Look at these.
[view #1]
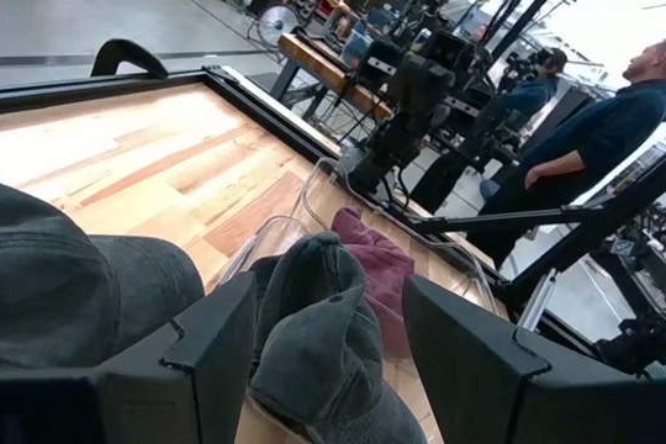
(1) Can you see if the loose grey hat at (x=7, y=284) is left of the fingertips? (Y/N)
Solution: Y
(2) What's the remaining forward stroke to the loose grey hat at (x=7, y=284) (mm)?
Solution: Moving straight along its axis, the tool tip reaches the level of the loose grey hat at (x=7, y=284) after 113 millimeters.
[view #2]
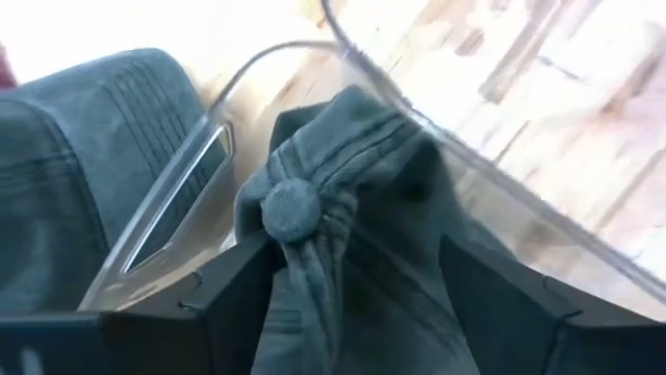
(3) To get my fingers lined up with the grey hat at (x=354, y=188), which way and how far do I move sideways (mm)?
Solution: The lateral move that lines the hand up with the grey hat at (x=354, y=188) is 4 millimeters to the left.
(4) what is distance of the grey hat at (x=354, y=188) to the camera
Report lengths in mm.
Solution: The scene depth at the grey hat at (x=354, y=188) is 108 millimeters.
